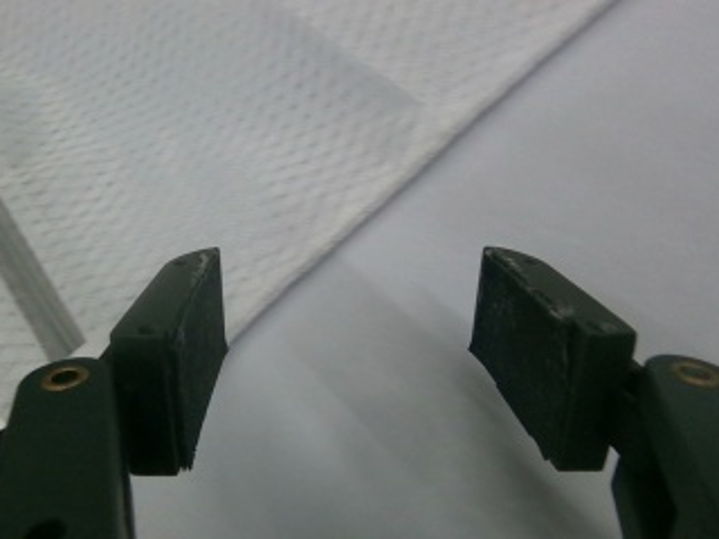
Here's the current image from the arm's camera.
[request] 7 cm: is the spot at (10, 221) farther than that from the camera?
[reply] Yes.
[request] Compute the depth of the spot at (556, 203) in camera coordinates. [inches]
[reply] ~5.4 in.
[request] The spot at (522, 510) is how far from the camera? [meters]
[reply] ~0.104 m.
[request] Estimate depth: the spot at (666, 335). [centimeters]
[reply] ~11.6 cm.
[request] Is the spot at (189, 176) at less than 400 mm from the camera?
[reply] Yes.
